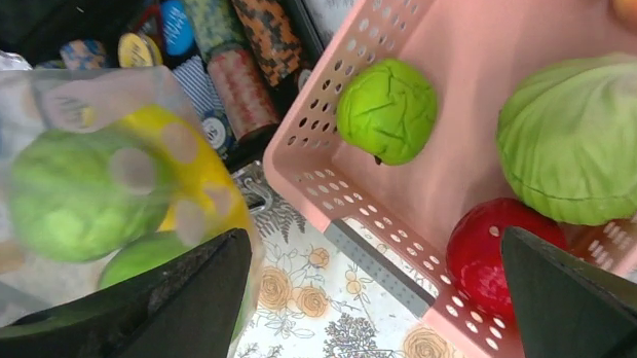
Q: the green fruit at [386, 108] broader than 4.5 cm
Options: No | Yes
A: Yes
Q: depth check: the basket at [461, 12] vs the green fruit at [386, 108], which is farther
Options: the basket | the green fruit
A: the basket
